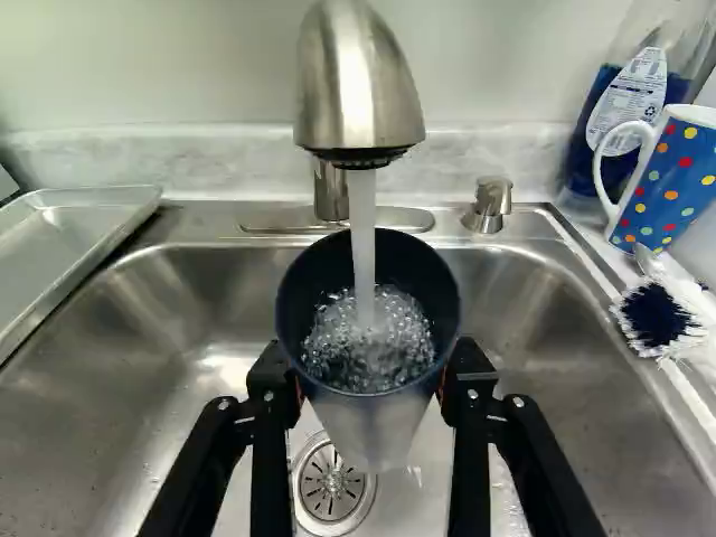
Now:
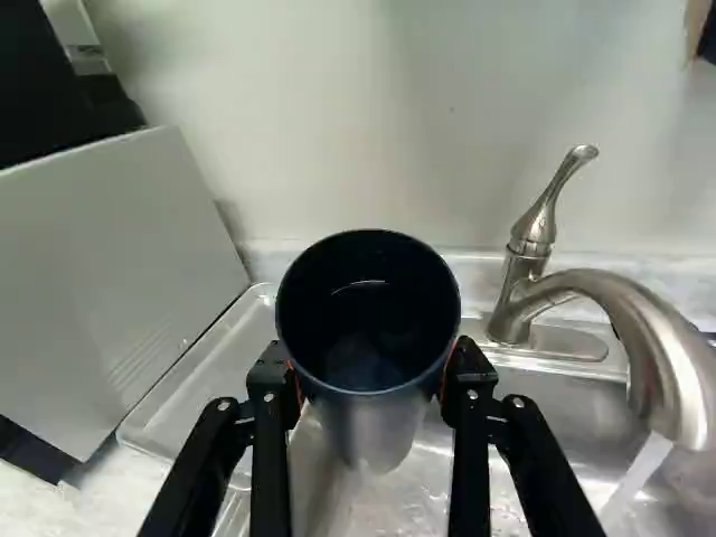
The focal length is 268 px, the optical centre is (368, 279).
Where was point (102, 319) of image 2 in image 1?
out of view
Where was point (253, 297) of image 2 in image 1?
[26, 207]
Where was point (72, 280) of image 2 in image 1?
out of view
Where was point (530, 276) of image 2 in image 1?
hidden
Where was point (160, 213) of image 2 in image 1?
out of view
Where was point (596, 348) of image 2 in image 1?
[424, 220]
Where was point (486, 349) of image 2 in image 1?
[310, 232]
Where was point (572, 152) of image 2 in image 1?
out of view
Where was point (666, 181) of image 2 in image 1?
[480, 19]
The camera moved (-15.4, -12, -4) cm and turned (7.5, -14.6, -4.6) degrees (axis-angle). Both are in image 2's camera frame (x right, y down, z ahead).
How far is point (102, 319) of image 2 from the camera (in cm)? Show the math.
Same point in image 1: out of view, so can't triangulate
Depth ≈ 31.1 cm
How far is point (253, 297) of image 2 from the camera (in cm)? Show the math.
Same point in image 1: (26, 207)
Lens distortion: too large to triangulate
Depth ≈ 54.4 cm
